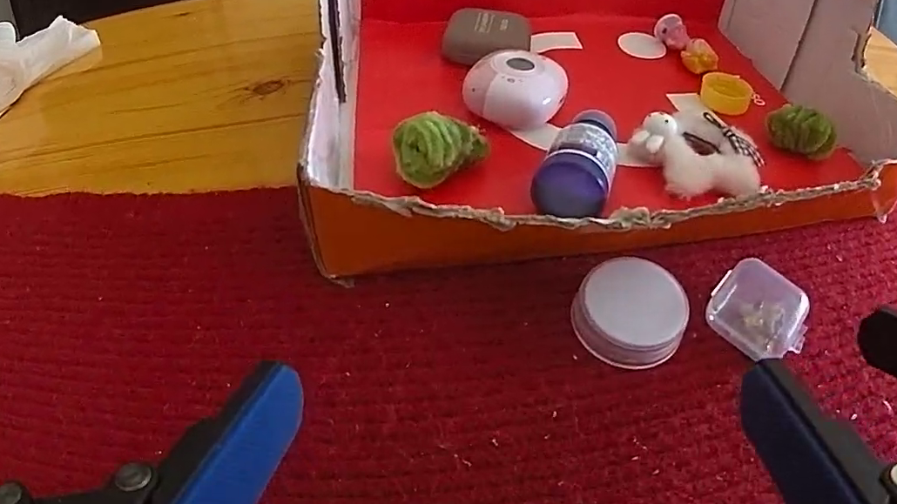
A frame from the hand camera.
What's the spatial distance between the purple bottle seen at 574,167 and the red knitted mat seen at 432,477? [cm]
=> I get 10.6 cm.
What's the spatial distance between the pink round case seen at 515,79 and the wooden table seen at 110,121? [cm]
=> I get 22.7 cm.
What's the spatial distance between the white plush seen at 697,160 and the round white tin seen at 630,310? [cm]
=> I get 8.1 cm.
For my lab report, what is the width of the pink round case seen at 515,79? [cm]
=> My estimate is 4.4 cm.
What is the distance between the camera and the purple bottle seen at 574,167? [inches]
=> 6.9 in.
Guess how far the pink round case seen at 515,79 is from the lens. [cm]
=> Roughly 22.7 cm from the viewpoint.
